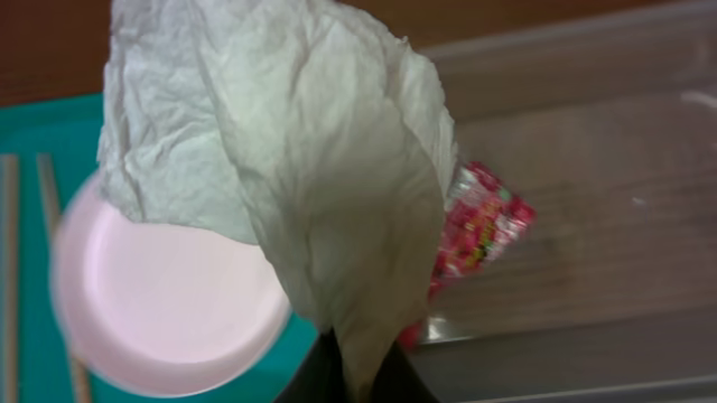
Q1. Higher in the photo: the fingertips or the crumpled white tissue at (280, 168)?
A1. the crumpled white tissue at (280, 168)

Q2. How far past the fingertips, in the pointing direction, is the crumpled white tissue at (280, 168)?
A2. 0.018 m

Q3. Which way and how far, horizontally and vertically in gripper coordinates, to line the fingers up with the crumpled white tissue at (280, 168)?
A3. left by 0.020 m and up by 0.039 m

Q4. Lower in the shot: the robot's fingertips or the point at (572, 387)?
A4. the point at (572, 387)

